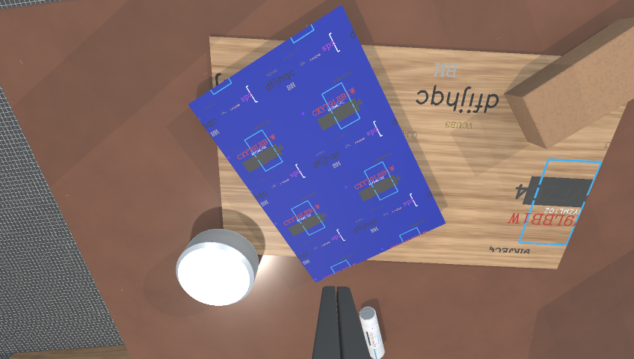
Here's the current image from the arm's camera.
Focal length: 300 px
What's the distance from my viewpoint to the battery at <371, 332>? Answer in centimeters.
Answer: Somewhere near 37.2 cm.
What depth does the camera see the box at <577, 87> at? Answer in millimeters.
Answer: That's 252 mm.
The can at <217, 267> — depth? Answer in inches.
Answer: It's about 12.5 in away.
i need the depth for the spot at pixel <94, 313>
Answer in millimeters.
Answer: 1378 mm, roughly.
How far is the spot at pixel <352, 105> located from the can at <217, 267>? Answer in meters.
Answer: roughly 0.216 m
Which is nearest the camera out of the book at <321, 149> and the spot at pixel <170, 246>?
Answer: The book at <321, 149> sits closer.
